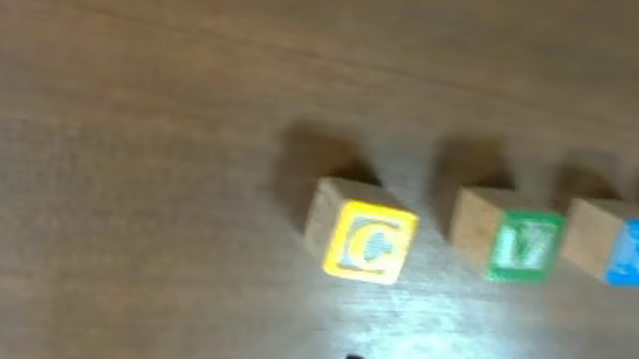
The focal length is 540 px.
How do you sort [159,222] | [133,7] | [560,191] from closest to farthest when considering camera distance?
[133,7]
[159,222]
[560,191]

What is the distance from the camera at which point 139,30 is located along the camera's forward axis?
0.185m

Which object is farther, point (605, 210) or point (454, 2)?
point (605, 210)

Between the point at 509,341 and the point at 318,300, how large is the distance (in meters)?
0.110

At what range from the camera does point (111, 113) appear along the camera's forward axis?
0.190m

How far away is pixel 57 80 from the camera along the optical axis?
0.598 ft

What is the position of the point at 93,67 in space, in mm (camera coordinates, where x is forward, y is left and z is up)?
(184, 78, 39)

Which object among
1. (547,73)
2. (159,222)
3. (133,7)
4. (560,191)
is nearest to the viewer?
(133,7)

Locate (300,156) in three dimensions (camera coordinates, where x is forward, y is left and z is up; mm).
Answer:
(215, 8, 9)

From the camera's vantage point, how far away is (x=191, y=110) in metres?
0.198

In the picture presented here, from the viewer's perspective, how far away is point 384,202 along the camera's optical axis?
0.205 metres

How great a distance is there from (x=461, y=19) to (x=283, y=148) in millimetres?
86

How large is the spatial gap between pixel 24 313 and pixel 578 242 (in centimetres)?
24.7

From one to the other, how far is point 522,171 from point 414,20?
0.285 feet

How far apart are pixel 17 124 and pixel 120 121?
0.034 m

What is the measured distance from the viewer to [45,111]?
18.4cm

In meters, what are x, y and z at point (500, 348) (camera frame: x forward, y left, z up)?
(0.277, -0.094, -0.088)

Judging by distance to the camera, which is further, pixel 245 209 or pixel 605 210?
pixel 605 210

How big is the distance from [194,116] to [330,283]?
9.4 cm

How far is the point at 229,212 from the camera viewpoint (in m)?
0.214

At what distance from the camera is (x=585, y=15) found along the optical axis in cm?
22.9

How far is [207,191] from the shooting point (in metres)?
0.209

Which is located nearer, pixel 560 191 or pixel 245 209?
pixel 245 209
